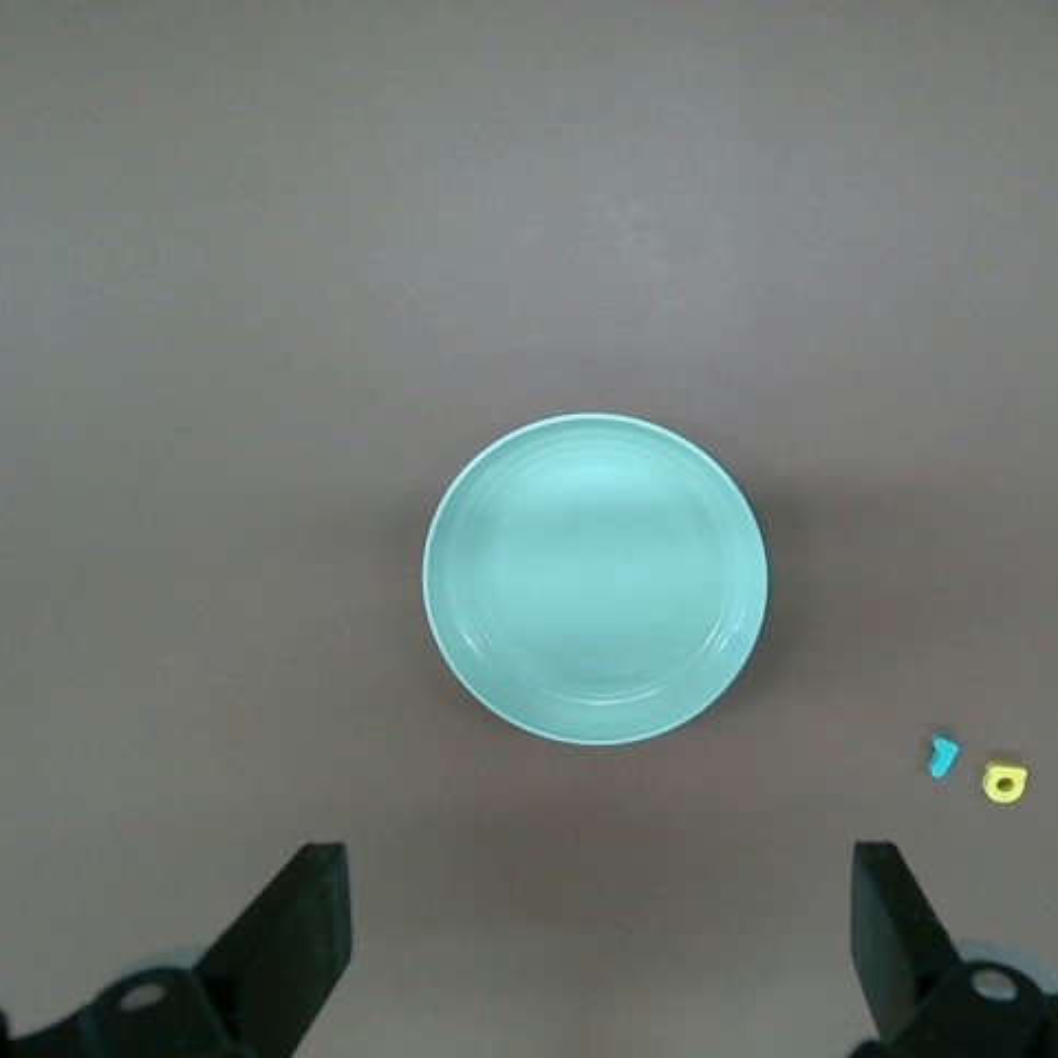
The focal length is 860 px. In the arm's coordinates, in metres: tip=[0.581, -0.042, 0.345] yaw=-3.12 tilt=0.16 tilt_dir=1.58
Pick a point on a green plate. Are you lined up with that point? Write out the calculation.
Green plate: pixel (596, 578)
Spot straight below the gripper: (639, 501)
Gap right in the picture ≈ -0.027 m
Gap up in the picture ≈ -0.046 m
Picture right, in the arm's axes = (cos(yaw), sin(yaw)) = (cos(-3.12), sin(-3.12)) = (-1.000, -0.022)
Picture up, in the arm's axes = (-sin(yaw), cos(yaw)) = (0.022, -1.000)
Move = gap right × picture right + gap up × picture up = -0.027 × (-1.000, -0.022) + (-0.046) × (0.022, -1.000) = (0.026, 0.047) m
Goal = tip + move = (0.581, -0.042) + (0.026, 0.047) = (0.607, 0.005) m
Distance to move = √(0.026² + 0.047²) = 0.054 m
Lined up (within 0.02 m)? 0.054 ≥ 0.02, so no
